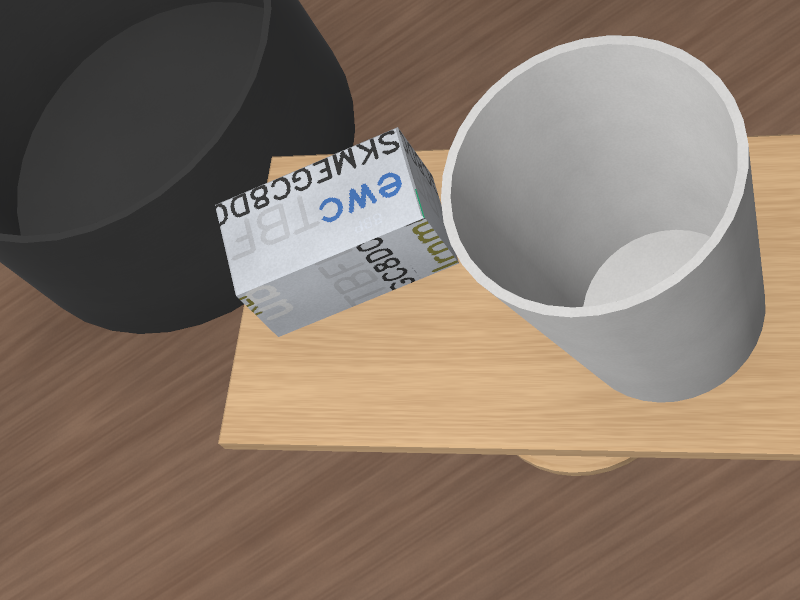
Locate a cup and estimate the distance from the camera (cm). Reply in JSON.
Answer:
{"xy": [615, 212], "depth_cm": 63.1}

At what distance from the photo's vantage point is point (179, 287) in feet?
2.514

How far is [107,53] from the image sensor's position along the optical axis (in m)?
0.871

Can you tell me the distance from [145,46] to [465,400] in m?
0.299

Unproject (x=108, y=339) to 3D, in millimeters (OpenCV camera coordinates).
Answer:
(-124, 17, 810)

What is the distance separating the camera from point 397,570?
2.360ft

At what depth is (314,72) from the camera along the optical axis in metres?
0.769

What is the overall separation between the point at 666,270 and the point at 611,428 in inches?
2.24

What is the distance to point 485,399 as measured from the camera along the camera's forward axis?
2.113 ft

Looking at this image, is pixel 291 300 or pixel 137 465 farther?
pixel 137 465

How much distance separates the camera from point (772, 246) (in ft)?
2.068

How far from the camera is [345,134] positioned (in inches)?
31.45

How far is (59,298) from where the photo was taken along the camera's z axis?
2.591 ft

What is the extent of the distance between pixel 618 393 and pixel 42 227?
0.321 m

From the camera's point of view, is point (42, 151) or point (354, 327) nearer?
point (354, 327)

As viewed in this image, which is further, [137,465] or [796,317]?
[137,465]

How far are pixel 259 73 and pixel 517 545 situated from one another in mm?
202

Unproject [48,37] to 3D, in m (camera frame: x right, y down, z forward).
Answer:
(-0.158, -0.118, 0.853)
